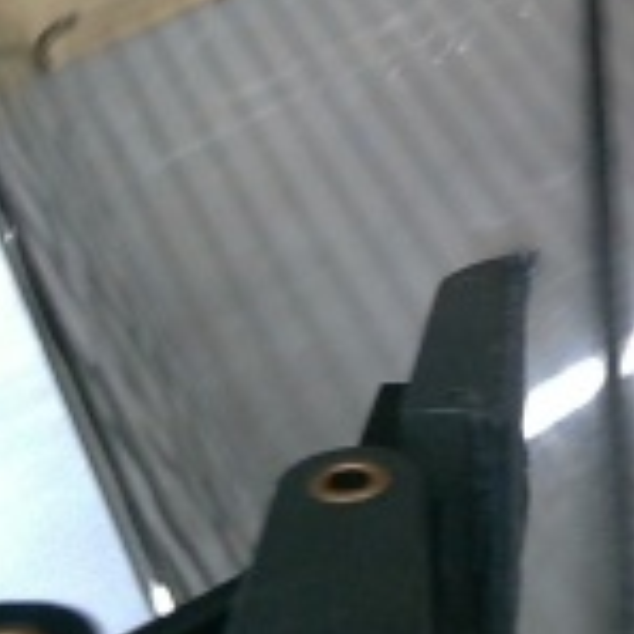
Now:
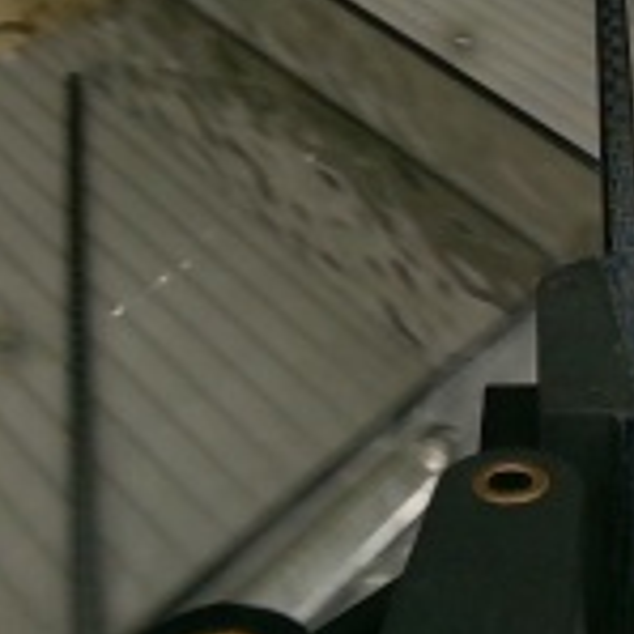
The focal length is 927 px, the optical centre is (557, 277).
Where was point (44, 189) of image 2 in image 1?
[550, 57]
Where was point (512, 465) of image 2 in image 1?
on the gripper
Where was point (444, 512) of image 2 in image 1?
on the gripper
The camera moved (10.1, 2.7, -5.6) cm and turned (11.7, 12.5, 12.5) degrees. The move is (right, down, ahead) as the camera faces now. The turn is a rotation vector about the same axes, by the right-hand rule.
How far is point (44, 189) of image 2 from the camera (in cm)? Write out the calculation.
In image 1: (550, 57)
Lens distortion: small
Without the rotation = (550, 57) rotated by (-11.7, -12.5, -12.5) degrees = (320, 275)
Shift in x = 320 - 44 = 276 px
Pixels from centre = 320 - 557 = -237 px
Depth = (focal length * move right - pixels from centre * move ahead) / shift = (927 * 10.1 - (-237) * (-5.6)) / 276 = (9362.7 - 1327.2) / 276 = 8035.5 / 276 = 29.1 cm
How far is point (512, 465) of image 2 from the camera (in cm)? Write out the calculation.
In image 1: it moves with the camera, so can't triangulate
Depth by eye: about 7.2 cm
